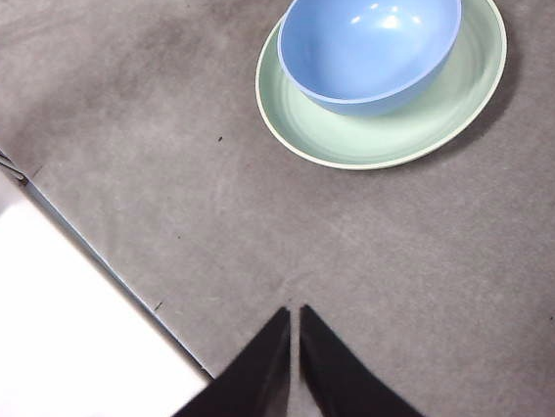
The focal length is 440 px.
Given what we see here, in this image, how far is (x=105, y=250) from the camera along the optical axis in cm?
40.7

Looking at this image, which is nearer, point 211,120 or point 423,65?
point 423,65

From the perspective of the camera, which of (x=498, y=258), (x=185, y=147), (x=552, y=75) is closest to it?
(x=498, y=258)

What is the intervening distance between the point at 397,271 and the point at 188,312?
0.168 metres

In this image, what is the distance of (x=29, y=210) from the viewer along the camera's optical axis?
0.452 meters

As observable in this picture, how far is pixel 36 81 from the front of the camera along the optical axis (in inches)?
20.83

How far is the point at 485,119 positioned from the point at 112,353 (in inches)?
13.62

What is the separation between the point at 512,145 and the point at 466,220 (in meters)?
0.067

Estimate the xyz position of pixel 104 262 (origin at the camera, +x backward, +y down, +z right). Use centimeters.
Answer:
(-40.5, 4.9, -15.6)

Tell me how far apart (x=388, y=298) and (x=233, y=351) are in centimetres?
12.2

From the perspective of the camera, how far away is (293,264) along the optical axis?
13.42 inches

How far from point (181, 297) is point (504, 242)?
24.7 centimetres

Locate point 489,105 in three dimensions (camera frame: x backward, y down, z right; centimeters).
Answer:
(-33.5, -7.9, 16.2)

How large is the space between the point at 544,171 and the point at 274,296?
8.36 inches

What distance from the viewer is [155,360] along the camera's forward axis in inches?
13.65

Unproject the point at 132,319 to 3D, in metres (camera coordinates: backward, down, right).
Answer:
(-0.367, 0.092, -0.119)

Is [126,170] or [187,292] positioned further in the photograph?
[126,170]

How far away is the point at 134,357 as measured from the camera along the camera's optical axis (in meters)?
0.354

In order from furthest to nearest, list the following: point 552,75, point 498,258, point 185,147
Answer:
1. point 185,147
2. point 552,75
3. point 498,258

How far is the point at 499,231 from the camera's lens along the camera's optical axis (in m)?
0.299

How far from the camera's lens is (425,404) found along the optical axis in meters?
0.276

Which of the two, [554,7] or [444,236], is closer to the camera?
[444,236]

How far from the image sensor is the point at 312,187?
0.361m
